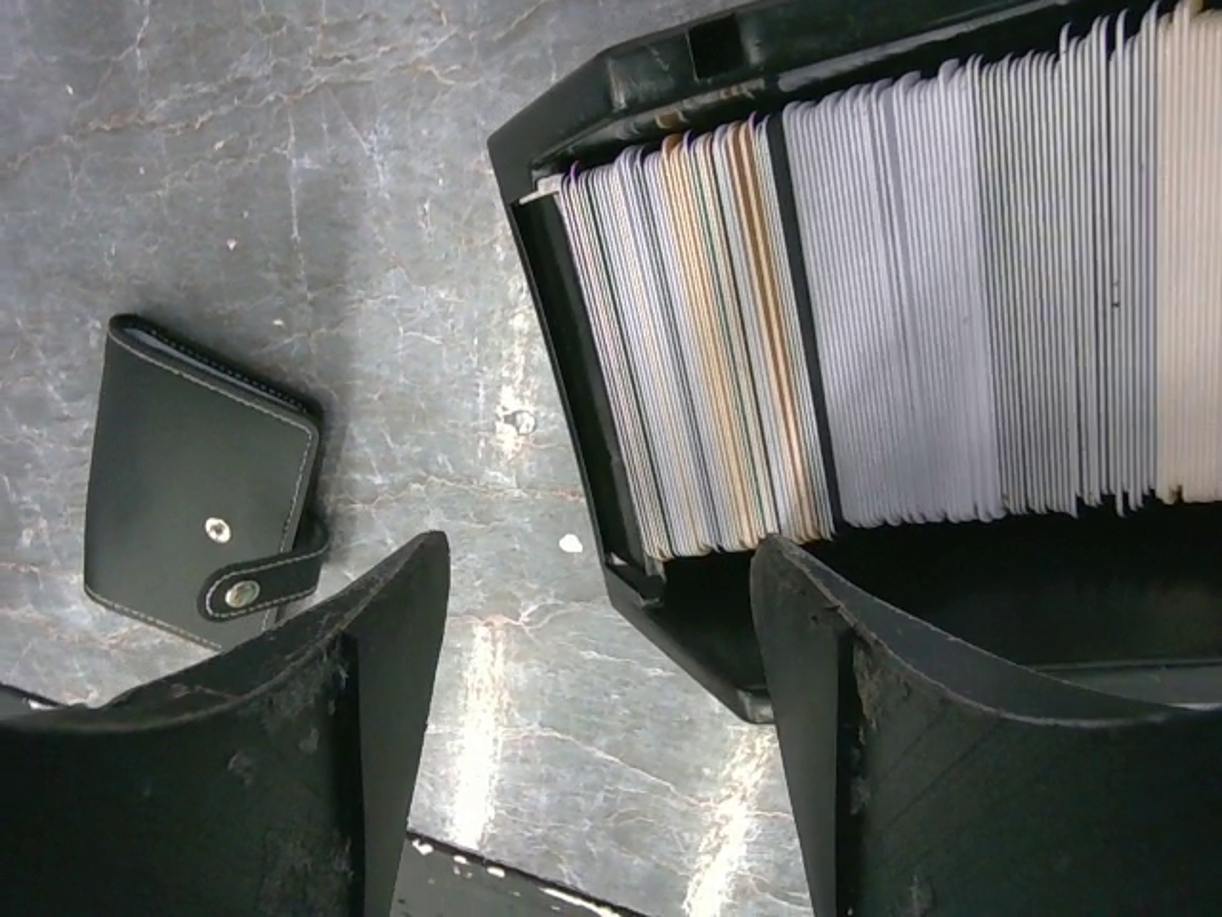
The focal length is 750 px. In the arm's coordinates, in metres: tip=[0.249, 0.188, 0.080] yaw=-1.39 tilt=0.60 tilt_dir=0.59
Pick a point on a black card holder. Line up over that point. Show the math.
Black card holder: at (205, 535)
Spot straight below the gripper: (622, 508)
Offset right in the picture ≈ -0.152 m
Offset up in the picture ≈ -0.040 m
Picture right, in the arm's axes = (cos(yaw), sin(yaw)) = (cos(-1.39), sin(-1.39)) = (0.180, -0.984)
Picture up, in the arm's axes = (-sin(yaw), cos(yaw)) = (0.984, 0.180)
Move = offset right × picture right + offset up × picture up = -0.152 × (0.180, -0.984) + (-0.040) × (0.984, 0.180) = (-0.067, 0.142) m
New position = tip + move = (0.249, 0.188) + (-0.067, 0.142) = (0.182, 0.330) m
Length of the move = √((-0.067)² + 0.142²) = 0.157 m
Lined up to begin with (within 0.02 m)? 0.157 ≥ 0.02, so no
